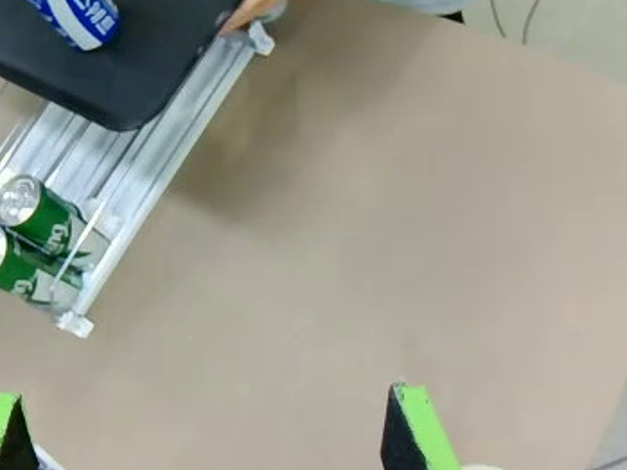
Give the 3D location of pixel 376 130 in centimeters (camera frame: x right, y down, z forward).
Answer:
(6.4, -10.4, 64.6)

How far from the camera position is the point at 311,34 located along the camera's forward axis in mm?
709

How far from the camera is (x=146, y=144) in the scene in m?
0.711

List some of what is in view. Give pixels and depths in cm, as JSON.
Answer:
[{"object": "table", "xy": [455, 235], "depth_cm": 58.3}]

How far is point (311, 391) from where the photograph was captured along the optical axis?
0.590m

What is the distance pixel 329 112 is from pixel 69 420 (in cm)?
44.4

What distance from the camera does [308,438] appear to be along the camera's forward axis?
0.578 meters

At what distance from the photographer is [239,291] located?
64.9 centimetres

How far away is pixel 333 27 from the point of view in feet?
2.302

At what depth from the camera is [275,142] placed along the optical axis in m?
0.685

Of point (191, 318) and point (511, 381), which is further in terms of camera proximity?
point (191, 318)

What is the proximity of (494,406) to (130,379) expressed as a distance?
14.93 inches

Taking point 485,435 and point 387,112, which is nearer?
point 485,435

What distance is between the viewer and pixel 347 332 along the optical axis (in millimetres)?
594

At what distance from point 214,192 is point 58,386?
0.289 metres

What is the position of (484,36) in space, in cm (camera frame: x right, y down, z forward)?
(17.6, -19.6, 62.7)

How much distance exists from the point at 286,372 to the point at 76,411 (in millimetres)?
258
